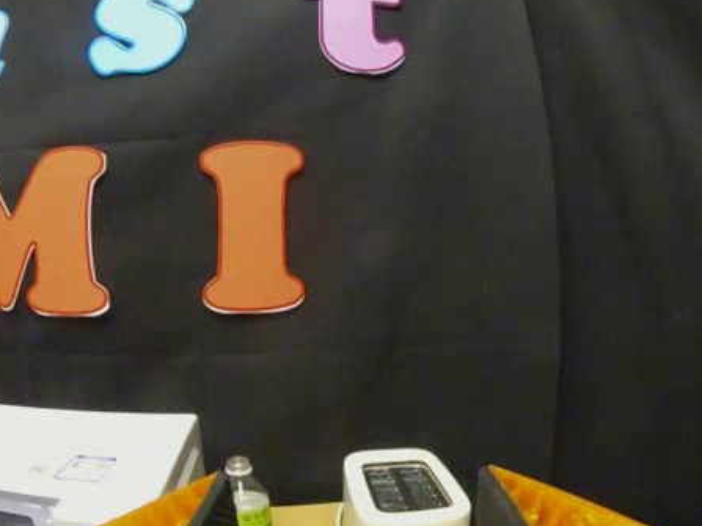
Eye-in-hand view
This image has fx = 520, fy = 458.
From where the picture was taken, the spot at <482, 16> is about 91 cm away.
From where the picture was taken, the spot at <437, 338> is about 86 cm away.
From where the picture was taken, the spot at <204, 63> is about 79 cm away.
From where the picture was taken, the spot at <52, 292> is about 74 cm away.
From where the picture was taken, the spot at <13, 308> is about 72 cm away.
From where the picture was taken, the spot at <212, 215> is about 80 cm away.
